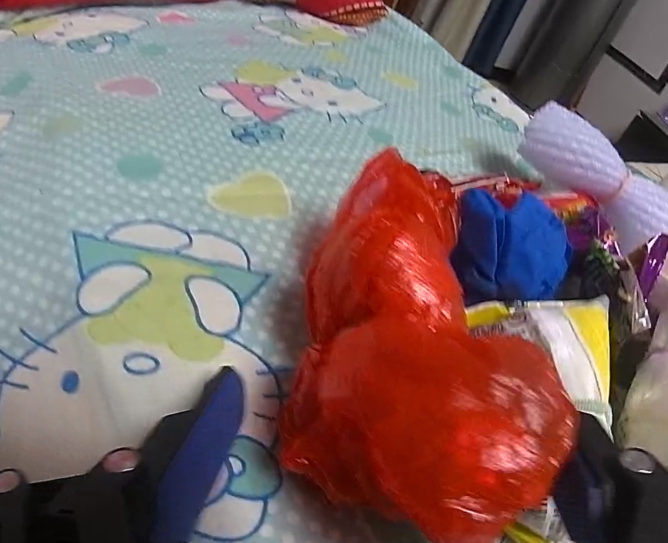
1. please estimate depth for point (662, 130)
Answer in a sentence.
Point (662, 130) sits 57.9 inches from the camera.
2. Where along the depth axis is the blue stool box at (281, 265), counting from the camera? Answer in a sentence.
There isn't a blue stool box in this view.
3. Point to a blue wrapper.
(509, 247)
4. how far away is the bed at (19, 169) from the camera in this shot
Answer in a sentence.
In this image, the depth of the bed at (19, 169) is roughly 6.1 inches.
